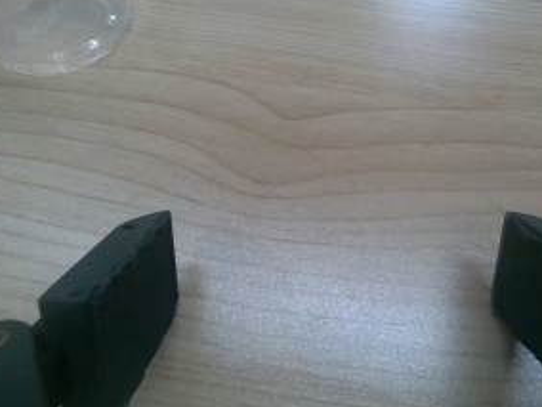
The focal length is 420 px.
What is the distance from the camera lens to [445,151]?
122 mm

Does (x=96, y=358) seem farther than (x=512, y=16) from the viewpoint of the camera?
No

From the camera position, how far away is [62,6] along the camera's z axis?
16.5 centimetres

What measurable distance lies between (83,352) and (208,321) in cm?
4.2

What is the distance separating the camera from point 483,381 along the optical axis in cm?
9.0

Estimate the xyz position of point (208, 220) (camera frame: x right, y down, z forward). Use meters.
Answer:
(-0.017, 0.005, 0.115)

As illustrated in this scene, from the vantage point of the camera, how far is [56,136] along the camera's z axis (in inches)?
5.23

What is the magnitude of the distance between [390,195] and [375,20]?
0.076 metres

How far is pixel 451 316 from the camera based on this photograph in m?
0.098

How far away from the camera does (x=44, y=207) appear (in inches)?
4.73

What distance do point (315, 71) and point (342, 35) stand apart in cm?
2.1

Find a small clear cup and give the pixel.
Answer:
[54,25]

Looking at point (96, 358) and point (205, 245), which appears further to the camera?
point (205, 245)

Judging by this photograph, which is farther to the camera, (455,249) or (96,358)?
(455,249)

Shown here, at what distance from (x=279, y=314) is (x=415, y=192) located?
0.051m

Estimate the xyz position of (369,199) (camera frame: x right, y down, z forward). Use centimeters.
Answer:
(2.8, -0.1, 11.5)

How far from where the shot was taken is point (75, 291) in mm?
62

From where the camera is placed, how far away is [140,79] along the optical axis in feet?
0.471
